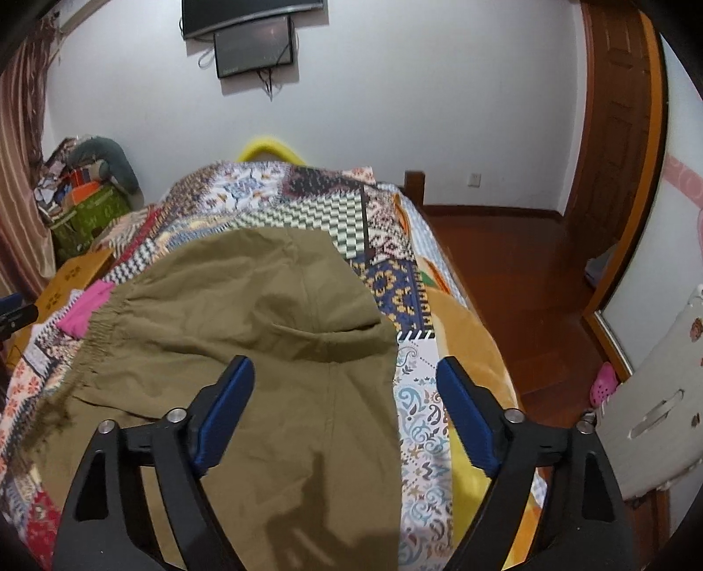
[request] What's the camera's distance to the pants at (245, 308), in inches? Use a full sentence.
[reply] The distance between the camera and the pants at (245, 308) comes out to 11.3in.
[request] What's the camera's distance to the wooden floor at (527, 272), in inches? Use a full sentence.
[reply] The distance between the camera and the wooden floor at (527, 272) comes out to 47.3in.
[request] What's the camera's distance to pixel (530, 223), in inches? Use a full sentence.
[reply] The distance between the camera and pixel (530, 223) comes out to 62.4in.
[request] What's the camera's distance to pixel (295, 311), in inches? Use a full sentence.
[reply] The distance between the camera and pixel (295, 311) comes out to 10.5in.
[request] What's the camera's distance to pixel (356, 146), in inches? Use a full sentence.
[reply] The distance between the camera and pixel (356, 146) comes out to 52.9in.
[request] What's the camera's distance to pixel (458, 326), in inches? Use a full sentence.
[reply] The distance between the camera and pixel (458, 326) comes out to 11.9in.
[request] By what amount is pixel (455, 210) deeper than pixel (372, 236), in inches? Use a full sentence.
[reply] Behind pixel (372, 236), at a greater camera distance, sits pixel (455, 210), by 46.8in.
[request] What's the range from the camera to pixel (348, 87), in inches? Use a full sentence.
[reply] From where the picture was taken, pixel (348, 87) is about 43.6in away.
